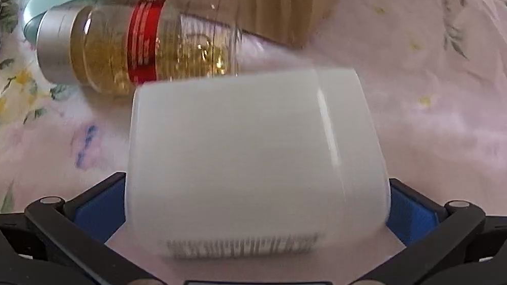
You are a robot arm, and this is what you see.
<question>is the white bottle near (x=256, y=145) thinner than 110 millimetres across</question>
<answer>Yep</answer>
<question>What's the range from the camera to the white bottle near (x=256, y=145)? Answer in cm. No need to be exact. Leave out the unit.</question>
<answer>12</answer>
